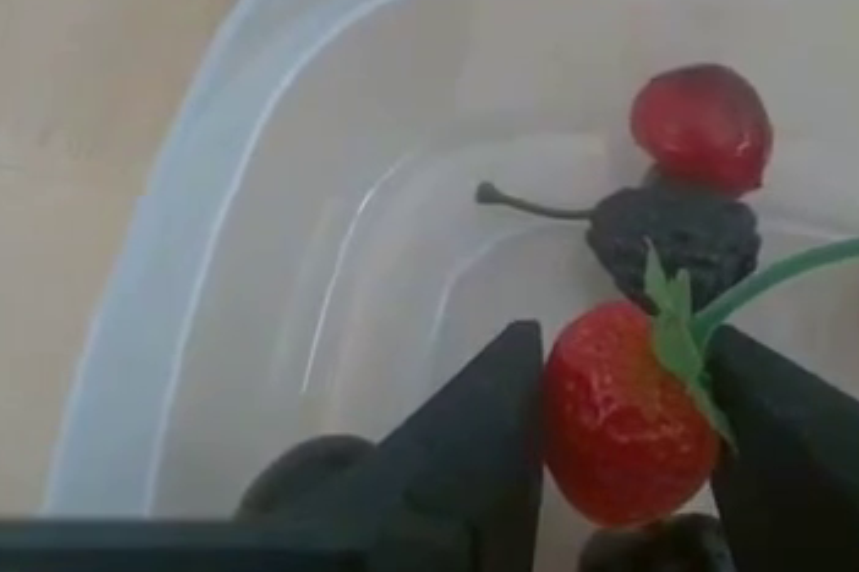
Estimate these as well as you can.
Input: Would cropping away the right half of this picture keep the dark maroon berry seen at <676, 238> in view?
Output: no
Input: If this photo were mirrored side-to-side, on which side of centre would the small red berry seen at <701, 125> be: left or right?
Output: left
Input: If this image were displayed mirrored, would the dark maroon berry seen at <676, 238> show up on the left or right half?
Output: left
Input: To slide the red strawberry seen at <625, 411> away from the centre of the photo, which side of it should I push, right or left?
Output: left
